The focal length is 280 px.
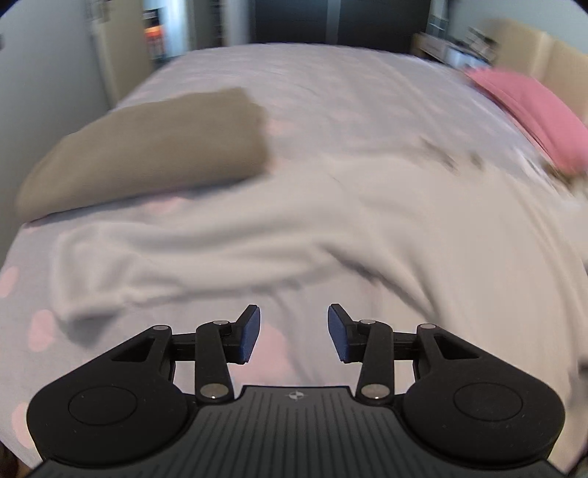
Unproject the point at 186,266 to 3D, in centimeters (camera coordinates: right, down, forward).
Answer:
(-13.2, 2.4, 31.6)

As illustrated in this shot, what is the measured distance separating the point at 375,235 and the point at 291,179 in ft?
0.515

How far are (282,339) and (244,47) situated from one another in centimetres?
139.0

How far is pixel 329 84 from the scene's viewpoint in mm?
716

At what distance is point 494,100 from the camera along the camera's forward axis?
86.7 centimetres

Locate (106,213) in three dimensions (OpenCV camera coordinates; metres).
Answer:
(-0.310, -0.055, 0.372)

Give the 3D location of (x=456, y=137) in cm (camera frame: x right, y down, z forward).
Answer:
(41.4, -28.0, 57.2)

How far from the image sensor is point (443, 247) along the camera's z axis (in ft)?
1.143

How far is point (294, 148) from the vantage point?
478mm

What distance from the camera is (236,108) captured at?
0.445 meters

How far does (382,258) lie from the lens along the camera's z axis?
0.333 metres

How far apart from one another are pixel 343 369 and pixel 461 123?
762 mm

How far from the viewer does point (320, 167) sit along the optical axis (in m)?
0.440

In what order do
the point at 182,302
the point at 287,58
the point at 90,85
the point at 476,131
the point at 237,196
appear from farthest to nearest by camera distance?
1. the point at 90,85
2. the point at 287,58
3. the point at 476,131
4. the point at 237,196
5. the point at 182,302

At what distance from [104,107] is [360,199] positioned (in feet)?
6.036

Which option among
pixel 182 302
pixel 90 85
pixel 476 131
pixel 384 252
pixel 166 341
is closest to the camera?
pixel 166 341

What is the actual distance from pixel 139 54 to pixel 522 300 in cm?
252.4

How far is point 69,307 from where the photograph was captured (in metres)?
0.270

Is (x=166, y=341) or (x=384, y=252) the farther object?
(x=384, y=252)

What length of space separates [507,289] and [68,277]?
0.639 meters

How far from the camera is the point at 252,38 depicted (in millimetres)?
1764

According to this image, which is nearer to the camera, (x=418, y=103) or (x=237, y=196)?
(x=237, y=196)

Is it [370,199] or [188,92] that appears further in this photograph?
[188,92]
